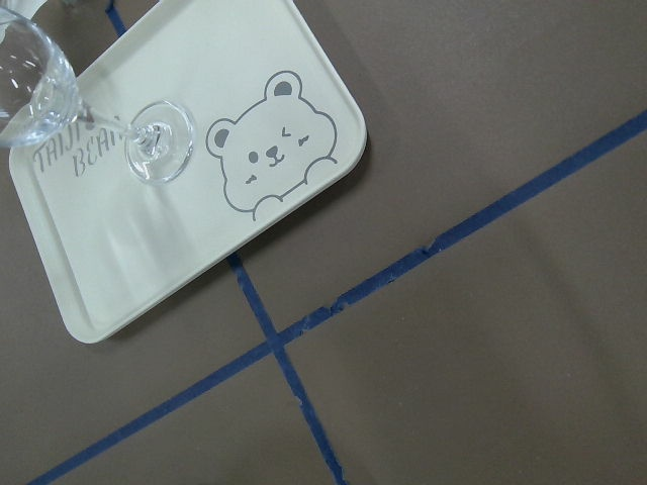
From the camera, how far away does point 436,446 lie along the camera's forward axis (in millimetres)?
301

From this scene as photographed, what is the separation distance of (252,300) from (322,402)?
91 mm

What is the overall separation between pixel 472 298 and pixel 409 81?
0.506 feet

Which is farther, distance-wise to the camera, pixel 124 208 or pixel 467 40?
pixel 124 208

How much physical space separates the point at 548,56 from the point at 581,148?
0.06 meters

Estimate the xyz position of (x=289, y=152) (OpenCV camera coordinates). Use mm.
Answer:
(-27, -67, 353)

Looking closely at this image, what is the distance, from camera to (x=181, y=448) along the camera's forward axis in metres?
0.37

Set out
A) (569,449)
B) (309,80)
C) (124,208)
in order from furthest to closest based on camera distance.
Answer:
(124,208) > (309,80) > (569,449)

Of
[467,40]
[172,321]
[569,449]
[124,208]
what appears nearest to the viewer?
[569,449]

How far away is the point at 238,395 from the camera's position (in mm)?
354

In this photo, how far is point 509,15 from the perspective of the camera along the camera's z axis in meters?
0.30

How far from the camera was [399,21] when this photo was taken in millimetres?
331

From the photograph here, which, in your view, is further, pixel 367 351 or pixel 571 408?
pixel 367 351

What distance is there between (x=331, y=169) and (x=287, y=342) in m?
0.13

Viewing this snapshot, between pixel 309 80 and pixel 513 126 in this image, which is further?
pixel 309 80

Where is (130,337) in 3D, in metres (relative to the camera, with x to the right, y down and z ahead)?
(-0.164, 0.082, 0.395)

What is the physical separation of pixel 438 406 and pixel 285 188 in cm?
18.6

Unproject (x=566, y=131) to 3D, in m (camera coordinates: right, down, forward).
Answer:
(0.149, -0.067, 0.287)

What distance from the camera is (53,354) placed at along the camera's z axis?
0.42 meters

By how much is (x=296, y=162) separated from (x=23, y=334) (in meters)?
0.32

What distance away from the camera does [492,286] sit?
29.6 centimetres

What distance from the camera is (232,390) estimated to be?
1.169ft

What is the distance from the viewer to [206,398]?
14.32 inches
